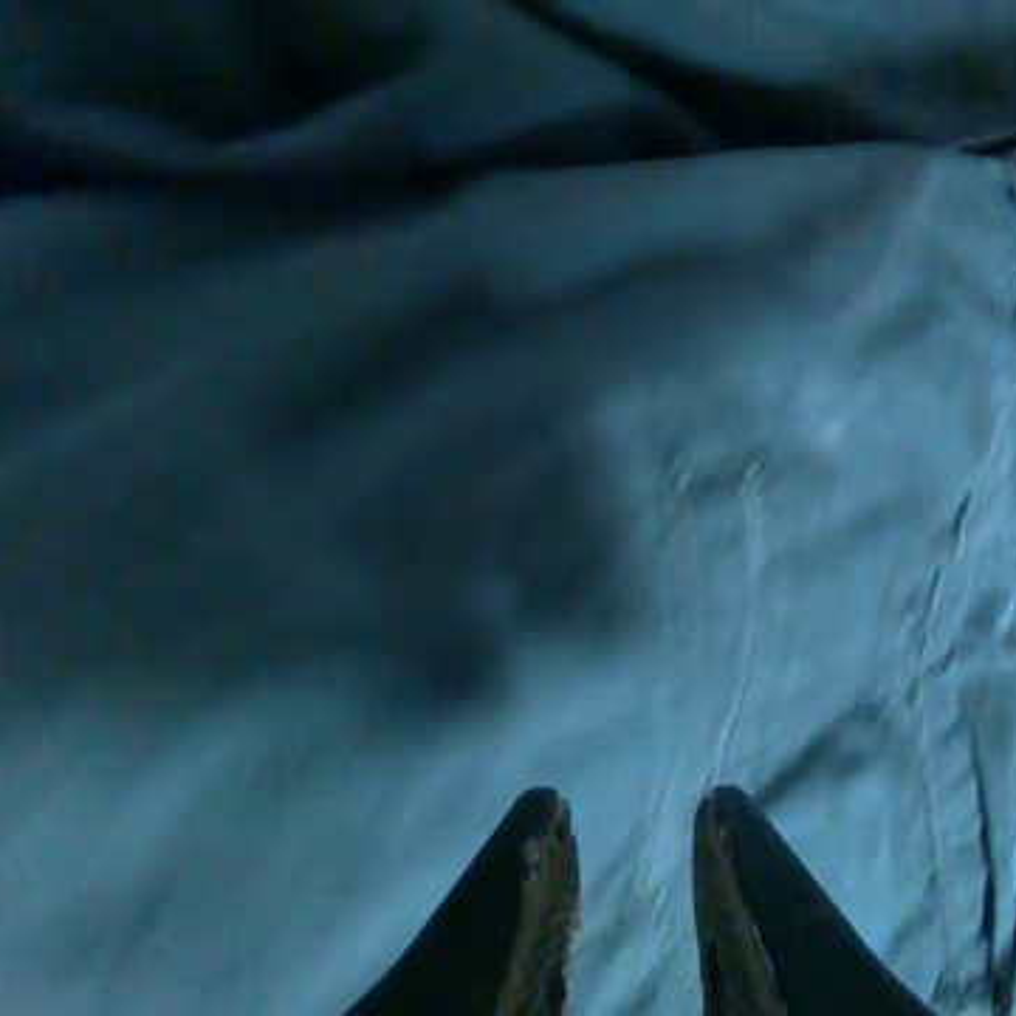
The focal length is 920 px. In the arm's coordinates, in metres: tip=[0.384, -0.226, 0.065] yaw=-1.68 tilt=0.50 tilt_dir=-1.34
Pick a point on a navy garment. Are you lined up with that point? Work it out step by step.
Navy garment: at (438, 396)
Where the gripper would land: (445, 608)
Error right in the image ≈ 0.001 m
Error up in the image ≈ 0.035 m
Image right, in the arm's axes = (cos(yaw), sin(yaw)) = (cos(-1.68), sin(-1.68)) = (-0.109, -0.994)
Image up, in the arm's axes = (-sin(yaw), cos(yaw)) = (0.994, -0.109)
Move = error right · image right + error up · image up = 0.001 · (-0.109, -0.994) + 0.035 · (0.994, -0.109) = (0.035, -0.005) m
Goal = tip + move = (0.384, -0.226) + (0.035, -0.005) = (0.419, -0.231) m
Length of the move = √(0.035² + (-0.005)²) = 0.035 m
Lined up (within 0.02 m)? 0.035 ≥ 0.02, so no
